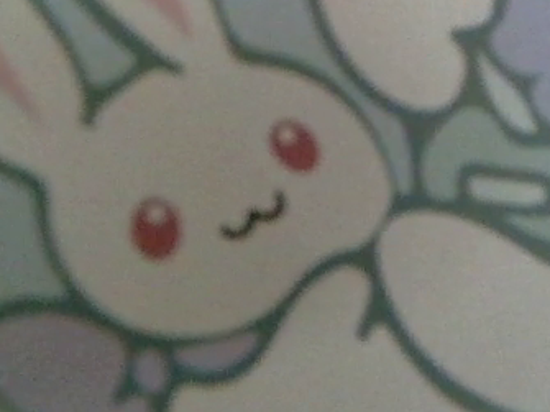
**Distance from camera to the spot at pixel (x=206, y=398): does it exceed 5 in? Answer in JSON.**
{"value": false}

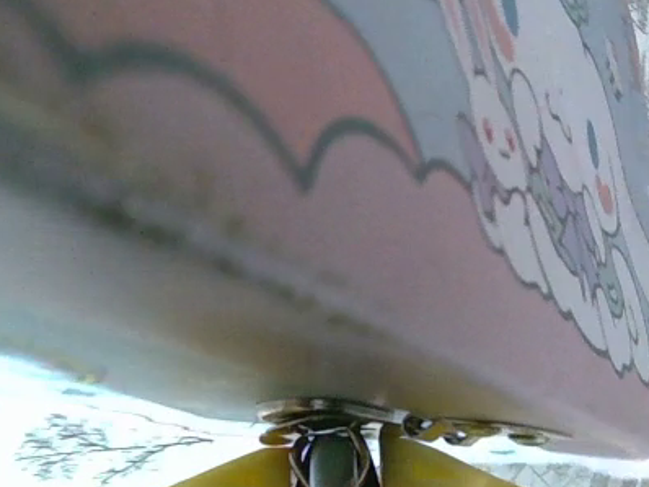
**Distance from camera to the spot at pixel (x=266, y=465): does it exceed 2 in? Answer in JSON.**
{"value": true}

